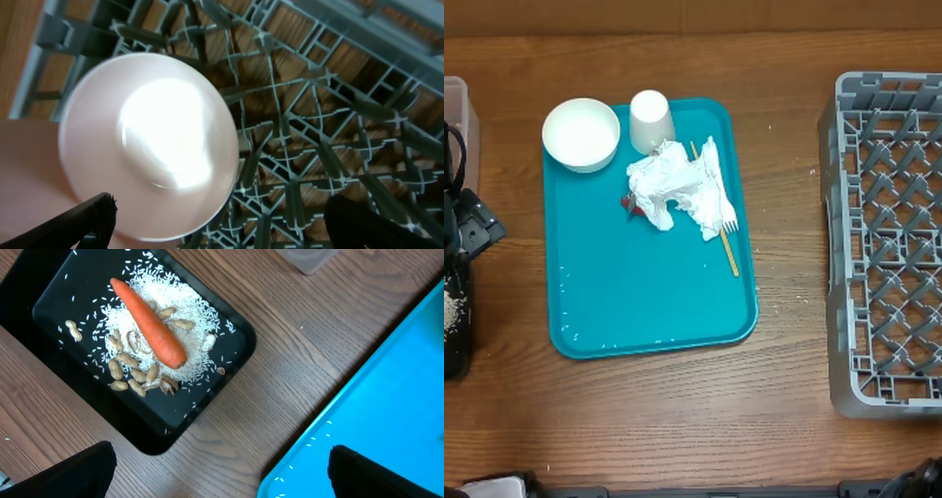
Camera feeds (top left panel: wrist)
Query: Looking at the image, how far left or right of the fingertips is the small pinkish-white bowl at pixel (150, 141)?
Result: left 5.9 cm
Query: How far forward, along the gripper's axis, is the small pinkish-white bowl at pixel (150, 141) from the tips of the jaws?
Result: around 9.5 cm
